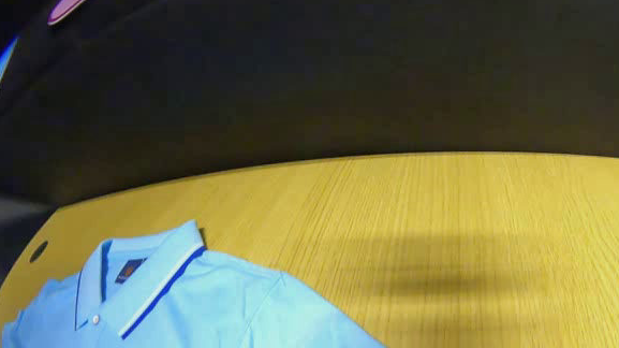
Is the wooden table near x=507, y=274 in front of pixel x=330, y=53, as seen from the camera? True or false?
true
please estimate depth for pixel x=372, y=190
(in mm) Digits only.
297
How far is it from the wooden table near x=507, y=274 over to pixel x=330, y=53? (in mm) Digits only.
232
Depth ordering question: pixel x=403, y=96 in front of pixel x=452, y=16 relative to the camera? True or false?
false
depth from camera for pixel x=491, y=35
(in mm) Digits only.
219
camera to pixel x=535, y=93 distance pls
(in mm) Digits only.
239
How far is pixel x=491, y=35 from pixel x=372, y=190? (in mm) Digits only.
177
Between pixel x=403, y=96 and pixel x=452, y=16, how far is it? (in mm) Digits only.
91
